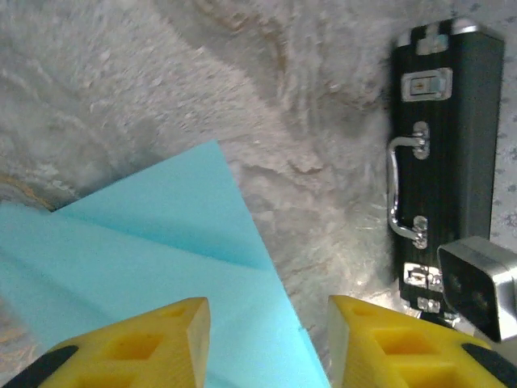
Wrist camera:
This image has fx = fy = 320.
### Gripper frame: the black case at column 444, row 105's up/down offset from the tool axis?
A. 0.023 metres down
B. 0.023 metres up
B. 0.023 metres up

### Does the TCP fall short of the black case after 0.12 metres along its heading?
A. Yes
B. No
A. Yes

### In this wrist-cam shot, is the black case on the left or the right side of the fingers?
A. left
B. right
B. right

